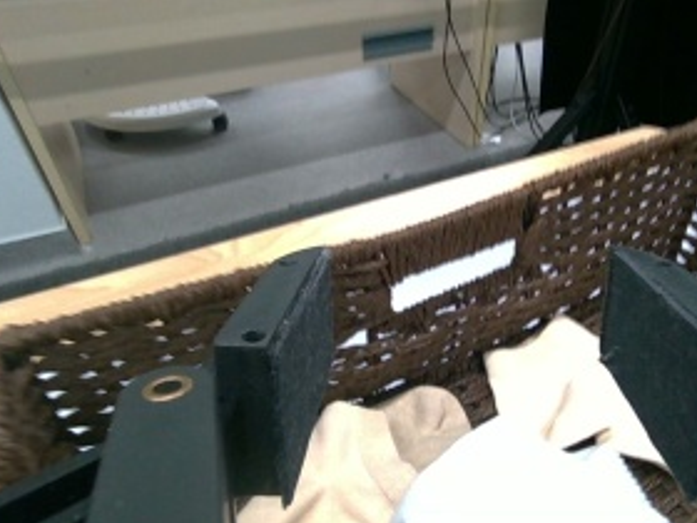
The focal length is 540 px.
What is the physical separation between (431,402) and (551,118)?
5.439 feet

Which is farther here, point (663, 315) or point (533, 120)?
point (533, 120)

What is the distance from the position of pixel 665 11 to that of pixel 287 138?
1188 mm

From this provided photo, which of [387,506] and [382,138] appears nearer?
[387,506]

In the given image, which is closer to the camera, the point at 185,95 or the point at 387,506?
the point at 387,506

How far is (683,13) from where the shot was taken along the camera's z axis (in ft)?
4.255

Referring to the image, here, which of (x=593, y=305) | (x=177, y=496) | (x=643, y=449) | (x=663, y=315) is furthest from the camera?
(x=593, y=305)

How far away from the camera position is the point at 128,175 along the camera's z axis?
173.2 centimetres

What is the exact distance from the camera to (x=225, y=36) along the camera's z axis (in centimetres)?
130.5

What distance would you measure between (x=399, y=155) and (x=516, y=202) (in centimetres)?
152.6

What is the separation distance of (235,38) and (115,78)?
283 mm

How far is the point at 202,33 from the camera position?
1.286 m

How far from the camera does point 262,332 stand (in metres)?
0.075

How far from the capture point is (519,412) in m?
0.281

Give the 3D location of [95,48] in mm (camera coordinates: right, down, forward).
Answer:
(-542, -462, 1231)

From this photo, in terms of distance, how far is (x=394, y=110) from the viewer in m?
2.002

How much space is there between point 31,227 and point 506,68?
55.33 inches

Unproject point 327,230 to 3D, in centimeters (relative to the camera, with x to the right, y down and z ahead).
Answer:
(-1.6, -2.6, 45.4)

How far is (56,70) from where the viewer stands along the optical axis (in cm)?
123.1

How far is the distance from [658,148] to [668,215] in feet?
0.193

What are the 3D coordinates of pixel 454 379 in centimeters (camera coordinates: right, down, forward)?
(6.1, 6.7, 30.3)

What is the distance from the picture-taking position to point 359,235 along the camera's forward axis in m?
0.447

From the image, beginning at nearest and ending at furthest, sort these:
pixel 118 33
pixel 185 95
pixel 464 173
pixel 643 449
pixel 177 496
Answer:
pixel 177 496
pixel 643 449
pixel 118 33
pixel 185 95
pixel 464 173
